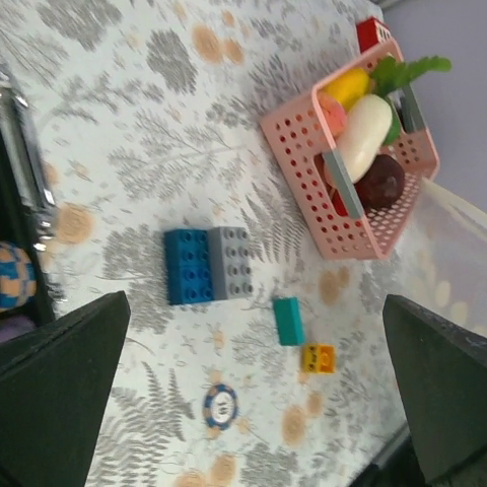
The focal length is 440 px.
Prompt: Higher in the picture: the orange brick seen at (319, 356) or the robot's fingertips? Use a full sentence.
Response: The robot's fingertips are higher in the picture.

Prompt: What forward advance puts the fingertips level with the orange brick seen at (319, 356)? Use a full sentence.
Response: In the gripper's forward direction, the gap from the tips to the orange brick seen at (319, 356) measures 0.137 metres.

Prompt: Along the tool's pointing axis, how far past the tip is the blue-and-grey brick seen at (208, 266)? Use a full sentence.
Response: For the fingertips to be even with the blue-and-grey brick seen at (208, 266), the arm must advance 0.151 metres.

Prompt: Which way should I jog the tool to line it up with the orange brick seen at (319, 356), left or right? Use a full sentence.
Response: The orange brick seen at (319, 356) is positioned to the gripper's right.

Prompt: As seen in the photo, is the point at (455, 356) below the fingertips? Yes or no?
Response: Yes.

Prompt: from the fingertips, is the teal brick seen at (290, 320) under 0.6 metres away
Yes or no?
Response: yes

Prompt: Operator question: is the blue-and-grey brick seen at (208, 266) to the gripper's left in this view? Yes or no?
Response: yes

